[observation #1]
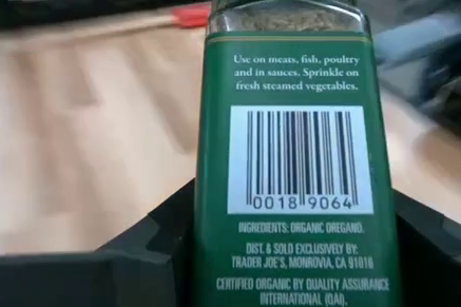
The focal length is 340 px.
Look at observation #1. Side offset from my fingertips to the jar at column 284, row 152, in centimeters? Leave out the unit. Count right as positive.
-0.5
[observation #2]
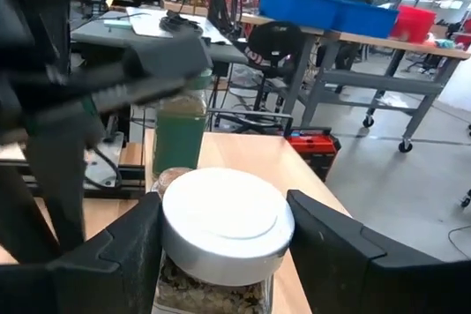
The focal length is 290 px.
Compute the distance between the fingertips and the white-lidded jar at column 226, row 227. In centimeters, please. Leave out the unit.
2.5
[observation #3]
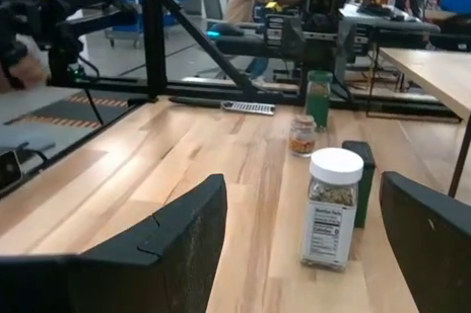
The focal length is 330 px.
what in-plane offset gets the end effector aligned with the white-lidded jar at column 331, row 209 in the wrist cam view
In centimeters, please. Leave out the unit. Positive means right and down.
(+3.6, +10.4)
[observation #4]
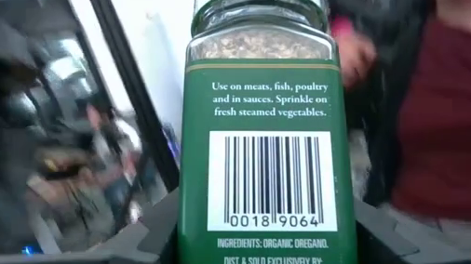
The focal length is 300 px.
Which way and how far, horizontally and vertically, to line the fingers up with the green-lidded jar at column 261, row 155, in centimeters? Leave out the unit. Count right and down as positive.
(-0.4, -3.0)
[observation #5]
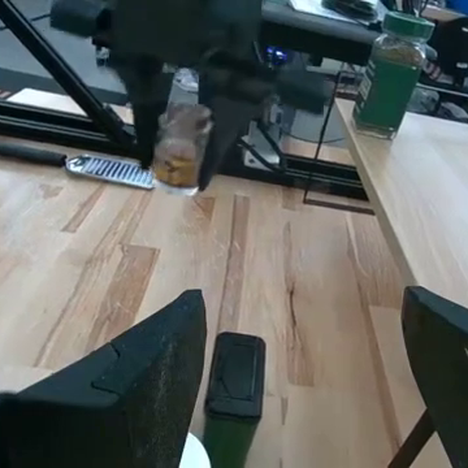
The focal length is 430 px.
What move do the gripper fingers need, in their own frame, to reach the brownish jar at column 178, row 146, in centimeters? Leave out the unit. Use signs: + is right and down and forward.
(-7.2, -1.1, +19.3)
